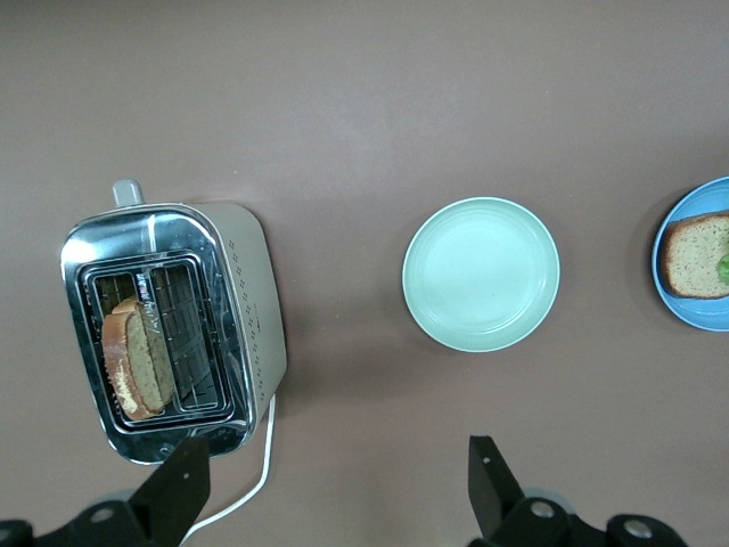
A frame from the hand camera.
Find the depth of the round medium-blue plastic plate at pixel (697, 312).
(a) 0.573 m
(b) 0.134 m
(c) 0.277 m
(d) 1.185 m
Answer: a
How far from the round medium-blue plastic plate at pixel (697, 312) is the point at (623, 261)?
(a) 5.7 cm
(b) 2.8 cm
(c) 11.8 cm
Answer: c
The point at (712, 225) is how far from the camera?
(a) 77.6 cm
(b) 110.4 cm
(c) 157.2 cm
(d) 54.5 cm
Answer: d
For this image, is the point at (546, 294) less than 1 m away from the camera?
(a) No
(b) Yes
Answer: b
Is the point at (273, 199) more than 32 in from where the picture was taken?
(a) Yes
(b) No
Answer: b
